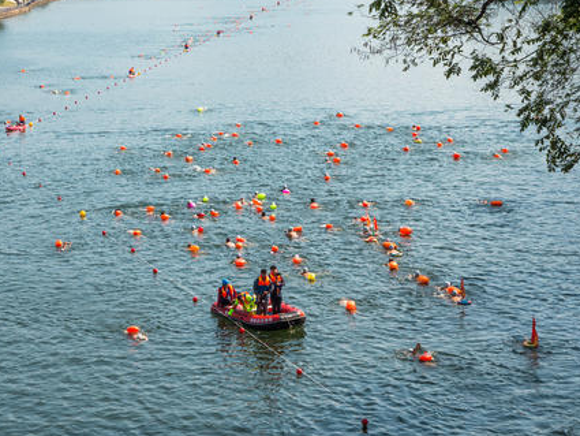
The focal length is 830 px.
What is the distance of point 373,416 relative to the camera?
29881 millimetres

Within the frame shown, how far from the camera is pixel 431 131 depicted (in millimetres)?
76663

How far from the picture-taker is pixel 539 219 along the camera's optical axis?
51.5 meters

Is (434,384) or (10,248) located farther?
(10,248)

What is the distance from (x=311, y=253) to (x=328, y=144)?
2819cm

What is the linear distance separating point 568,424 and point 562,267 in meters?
15.8

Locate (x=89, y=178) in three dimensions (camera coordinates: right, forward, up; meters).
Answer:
(-15.27, 62.27, 3.02)

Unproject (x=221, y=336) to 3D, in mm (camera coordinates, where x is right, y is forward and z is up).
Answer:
(-3023, 36510, -5262)

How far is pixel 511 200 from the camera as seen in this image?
5542cm

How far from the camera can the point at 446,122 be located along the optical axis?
80.9 meters

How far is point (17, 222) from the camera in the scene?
51759 millimetres

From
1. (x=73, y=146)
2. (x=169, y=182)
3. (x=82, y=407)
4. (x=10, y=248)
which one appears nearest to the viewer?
(x=82, y=407)

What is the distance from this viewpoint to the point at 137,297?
40396 mm

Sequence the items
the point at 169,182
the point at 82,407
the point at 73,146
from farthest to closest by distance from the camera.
the point at 73,146 → the point at 169,182 → the point at 82,407

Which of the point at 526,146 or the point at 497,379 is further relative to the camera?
the point at 526,146

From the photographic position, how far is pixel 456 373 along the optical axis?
32.8m

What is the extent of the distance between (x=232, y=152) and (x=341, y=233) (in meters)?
22.9

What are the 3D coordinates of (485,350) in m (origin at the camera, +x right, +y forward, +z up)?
(8.01, 34.60, -5.45)

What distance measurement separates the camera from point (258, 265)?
44.1 m

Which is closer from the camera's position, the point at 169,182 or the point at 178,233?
the point at 178,233

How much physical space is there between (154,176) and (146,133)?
17.4m

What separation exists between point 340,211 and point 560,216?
13379mm

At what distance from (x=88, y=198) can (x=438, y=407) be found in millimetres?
33912
